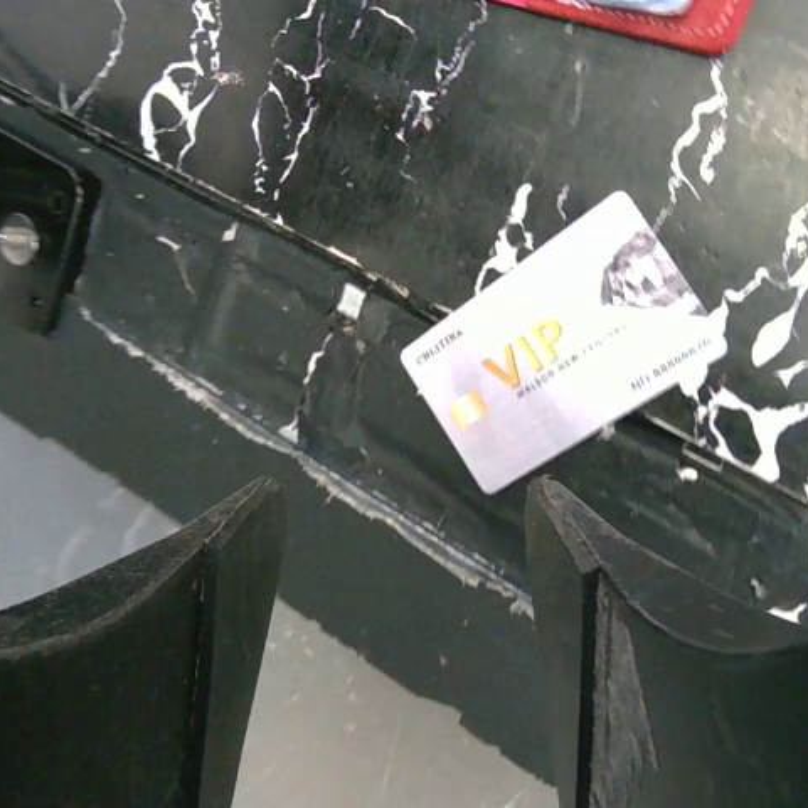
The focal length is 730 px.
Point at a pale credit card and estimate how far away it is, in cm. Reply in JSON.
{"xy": [583, 335], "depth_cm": 21.4}
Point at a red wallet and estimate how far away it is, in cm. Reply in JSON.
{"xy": [702, 32], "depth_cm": 18.6}
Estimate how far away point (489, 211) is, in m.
0.219
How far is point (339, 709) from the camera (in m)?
0.267
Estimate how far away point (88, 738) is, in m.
0.065
